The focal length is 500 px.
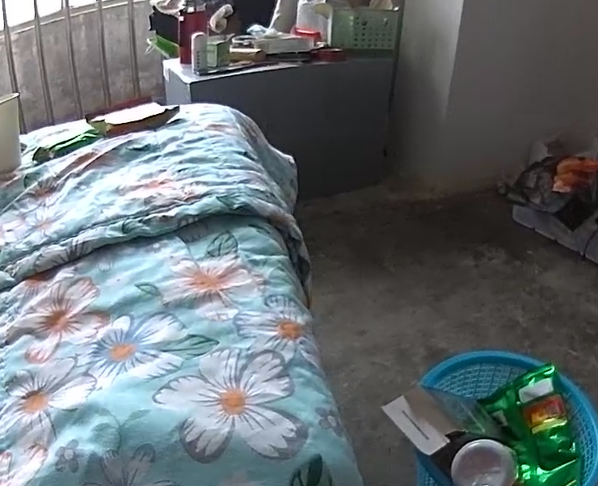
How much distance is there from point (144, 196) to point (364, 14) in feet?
3.549

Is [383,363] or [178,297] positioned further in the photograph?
[383,363]

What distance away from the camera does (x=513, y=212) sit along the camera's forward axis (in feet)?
4.377

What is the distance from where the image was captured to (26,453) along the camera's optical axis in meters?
0.209

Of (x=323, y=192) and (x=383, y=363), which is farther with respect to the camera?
(x=323, y=192)

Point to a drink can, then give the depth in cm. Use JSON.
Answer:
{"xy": [482, 464], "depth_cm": 42.9}

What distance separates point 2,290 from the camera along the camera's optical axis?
33.3cm

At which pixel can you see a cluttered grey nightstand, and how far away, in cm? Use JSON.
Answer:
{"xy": [315, 105], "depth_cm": 128.1}

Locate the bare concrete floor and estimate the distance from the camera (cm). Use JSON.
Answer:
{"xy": [524, 252], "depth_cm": 120.9}

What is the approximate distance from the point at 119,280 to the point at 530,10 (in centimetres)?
137.5

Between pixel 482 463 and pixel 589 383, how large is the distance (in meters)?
0.558

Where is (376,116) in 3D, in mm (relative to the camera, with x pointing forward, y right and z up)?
(1383, 209, 368)

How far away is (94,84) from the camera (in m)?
2.225

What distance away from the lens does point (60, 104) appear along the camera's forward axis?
2196mm

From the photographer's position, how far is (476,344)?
36.62 inches

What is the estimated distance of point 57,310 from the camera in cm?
30.5

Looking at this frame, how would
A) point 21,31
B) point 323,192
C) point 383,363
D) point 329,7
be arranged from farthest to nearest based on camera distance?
point 21,31, point 323,192, point 329,7, point 383,363

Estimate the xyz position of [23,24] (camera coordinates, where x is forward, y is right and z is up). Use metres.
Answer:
(1.906, -1.298, 1.086)

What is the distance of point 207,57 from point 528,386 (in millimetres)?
1045

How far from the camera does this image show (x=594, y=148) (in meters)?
1.369

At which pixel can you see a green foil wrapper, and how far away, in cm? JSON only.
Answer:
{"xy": [541, 428], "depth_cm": 56.3}
